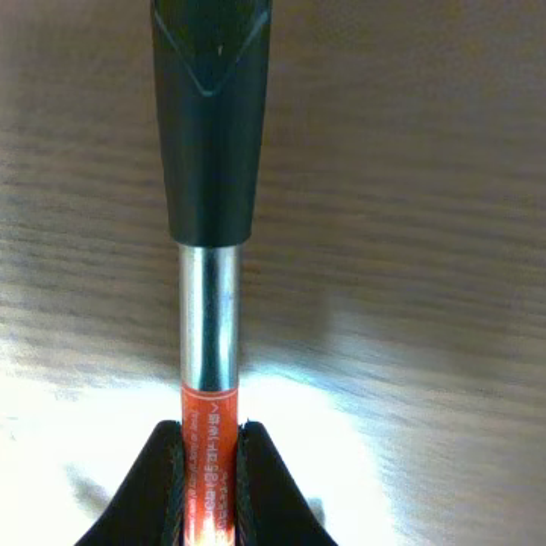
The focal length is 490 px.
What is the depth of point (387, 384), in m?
0.113
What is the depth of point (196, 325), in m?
0.085
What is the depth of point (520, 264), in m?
0.104
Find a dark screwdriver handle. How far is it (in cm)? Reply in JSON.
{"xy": [210, 32], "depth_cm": 6.8}
